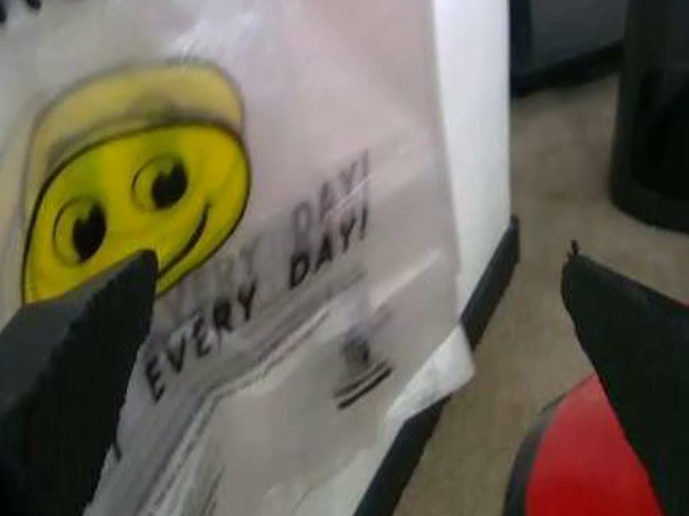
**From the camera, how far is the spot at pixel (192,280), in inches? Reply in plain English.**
In this image, the depth of the spot at pixel (192,280) is roughly 9.1 in.

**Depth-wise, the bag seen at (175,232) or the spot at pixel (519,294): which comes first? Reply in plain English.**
For the bag seen at (175,232) versus the spot at pixel (519,294), closer to the camera is the bag seen at (175,232).

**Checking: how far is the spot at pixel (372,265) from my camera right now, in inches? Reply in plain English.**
Looking through the camera, the spot at pixel (372,265) is about 11.5 in away.

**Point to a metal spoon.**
I can't tell, because I don't see any metal spoon.

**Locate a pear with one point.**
I can't see the pear here.

